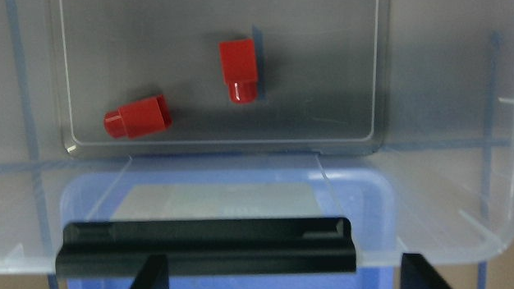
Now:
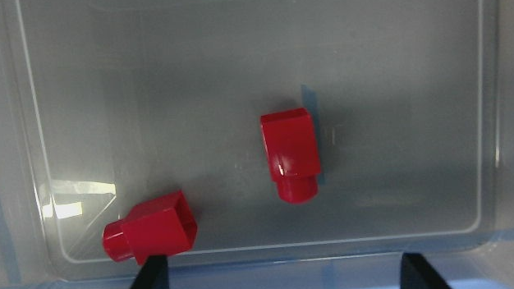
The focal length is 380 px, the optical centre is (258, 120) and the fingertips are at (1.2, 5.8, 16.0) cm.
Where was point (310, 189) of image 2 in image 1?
[251, 94]
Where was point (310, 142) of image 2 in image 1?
[252, 58]
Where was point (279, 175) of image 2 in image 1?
[230, 80]
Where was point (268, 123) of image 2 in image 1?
[225, 47]
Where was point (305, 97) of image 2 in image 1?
[254, 33]
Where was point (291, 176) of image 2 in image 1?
[237, 81]
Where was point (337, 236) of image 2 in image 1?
[271, 137]
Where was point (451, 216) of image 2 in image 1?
[353, 128]
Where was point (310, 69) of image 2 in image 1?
[259, 15]
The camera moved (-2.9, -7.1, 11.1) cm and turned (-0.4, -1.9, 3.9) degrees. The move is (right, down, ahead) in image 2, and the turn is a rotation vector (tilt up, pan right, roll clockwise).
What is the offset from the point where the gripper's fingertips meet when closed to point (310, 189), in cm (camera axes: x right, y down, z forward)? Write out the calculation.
In image 1: (251, 94)
Lens distortion: small
With the camera's turn undone = (251, 94) rotated by (0.4, 1.9, -3.9) degrees = (262, 91)
Shift in y = 91 - 189 = -98 px
Pixels from centre = 91 - 120 = -29 px
Depth = (focal length · move down - pixels from centre · move ahead) / shift = (380 · (-7.1) - (-29) · 11.1) / (-98) = (-2698 - (-321.9)) / (-98) = -2376.1 / (-98) = 24.2 cm
Right of the camera = (x - centre x) · depth / focal length = (310 - 258) · 24.2 / 380 = 3.3 cm
Down from the camera = (y - centre y) · depth / focal length = (189 - 120) · 24.2 / 380 = 4.4 cm
From the fingertips = (right, down, depth) - fingertips = (3.3, 4.4, 24.2) - (1.2, 5.8, 16.0) = (2.1, -1.4, 8.2) cm
Between the fingers? no
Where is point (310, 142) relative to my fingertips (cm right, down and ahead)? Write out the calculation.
In image 1: (252, 58)
Lens distortion: small
With the camera's turn undone = (252, 58) rotated by (0.4, 1.9, -3.9) degrees = (260, 55)
Shift in y = 55 - 142 = -87 px
Pixels from centre = 55 - 120 = -65 px
Depth = (focal length · move down - pixels from centre · move ahead) / shift = (380 · (-7.1) - (-65) · 11.1) / (-87) = (-2698 - (-721.5)) / (-87) = -1976.5 / (-87) = 22.7 cm
Right of the camera = (x - centre x) · depth / focal length = (310 - 258) · 22.7 / 380 = 3.1 cm
Down from the camera = (y - centre y) · depth / focal length = (142 - 120) · 22.7 / 380 = 1.3 cm
From the fingertips = (right, down, depth) - fingertips = (3.1, 1.3, 22.7) - (1.2, 5.8, 16.0) = (1.9, -4.5, 6.7) cm
Between the fingers? no
